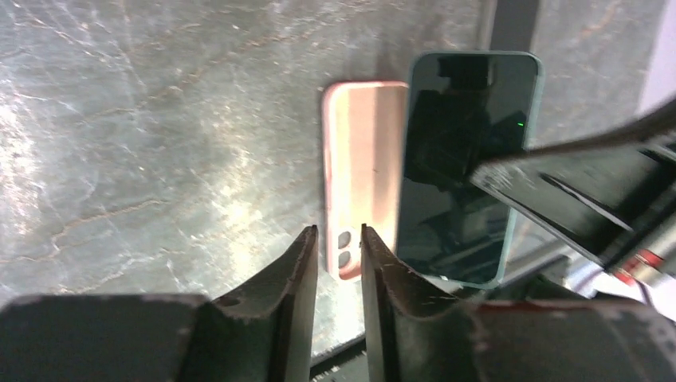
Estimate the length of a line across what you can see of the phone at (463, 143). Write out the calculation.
Real size ≈ 14.3 cm
Opposite edges: (437, 277), (481, 53)
Size in pixels = √((481 − 437)² + (277 − 53)²) = 228 px
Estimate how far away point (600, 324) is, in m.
0.03
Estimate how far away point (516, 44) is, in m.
0.32
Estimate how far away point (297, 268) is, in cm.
9.7
